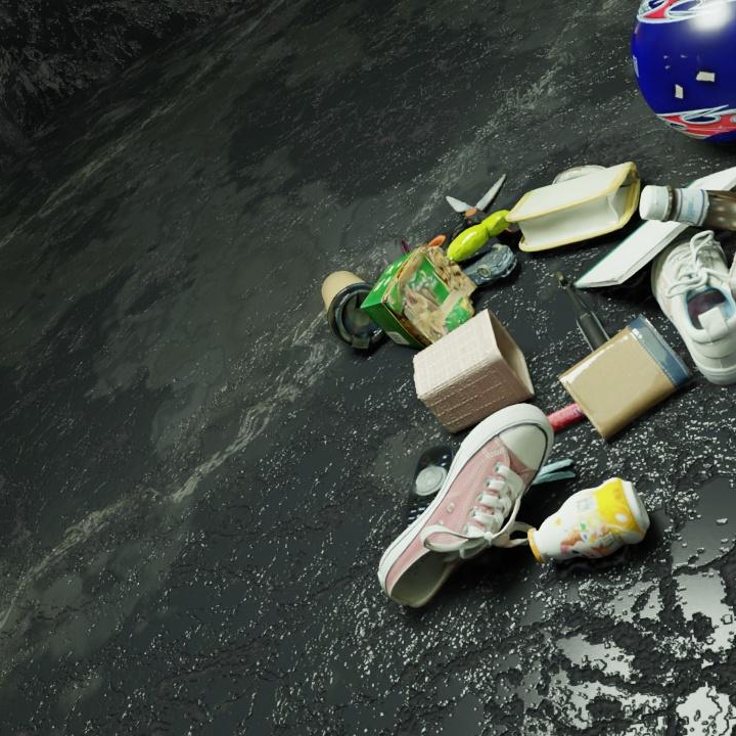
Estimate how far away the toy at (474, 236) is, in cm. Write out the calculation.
Edges: (448, 258), (508, 211)
Physical size ≈ 10.3 cm
Size in pixels = √((508 − 448)² + (258 − 211)²) = 76 px
Focal length ≈ 940 px
Depth = focal length × physical size ÷ size in pixels = 940 × 10.3 ÷ 76 = 127.4 cm
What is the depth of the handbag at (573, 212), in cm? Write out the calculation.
Edges: (506, 220), (640, 179)
Physical size ≈ 18.7 cm
Size in pixels = √((640 − 506)² + (220 − 179)²) = 140 px
Depth = focal length × physical size ÷ size in pixels = 940 × 18.7 ÷ 140 = 125.6 cm
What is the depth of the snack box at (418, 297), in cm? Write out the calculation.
Edges: (386, 335), (459, 266)
Physical size ≈ 13.2 cm
Size in pixels = √((459 − 386)² + (335 − 266)²) = 100 px
Depth = focal length × physical size ÷ size in pixels = 940 × 13.2 ÷ 100 = 124.1 cm
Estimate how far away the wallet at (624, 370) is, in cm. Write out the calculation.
Edges: (581, 410), (669, 345)
Physical size ≈ 11.4 cm
Size in pixels = √((669 − 581)² + (410 − 345)²) = 109 px
Depth = focal length × physical size ÷ size in pixels = 940 × 11.4 ÷ 109 = 98.3 cm
